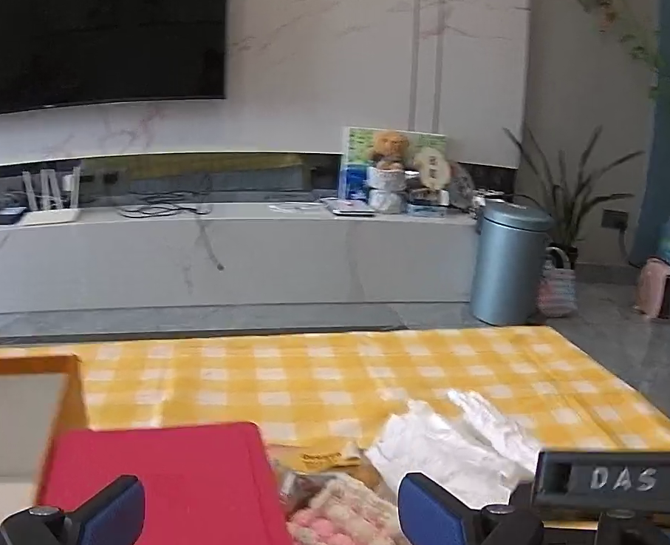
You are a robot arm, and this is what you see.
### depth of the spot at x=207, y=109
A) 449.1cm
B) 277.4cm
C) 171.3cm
C

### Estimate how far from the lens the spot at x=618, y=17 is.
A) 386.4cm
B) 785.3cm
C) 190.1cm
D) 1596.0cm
C

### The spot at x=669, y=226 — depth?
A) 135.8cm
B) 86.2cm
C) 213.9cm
C

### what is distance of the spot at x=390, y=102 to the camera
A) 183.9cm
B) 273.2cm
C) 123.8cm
A

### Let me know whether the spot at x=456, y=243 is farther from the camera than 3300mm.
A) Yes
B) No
B

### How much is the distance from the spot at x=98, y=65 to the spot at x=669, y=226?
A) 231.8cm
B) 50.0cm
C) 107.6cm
A

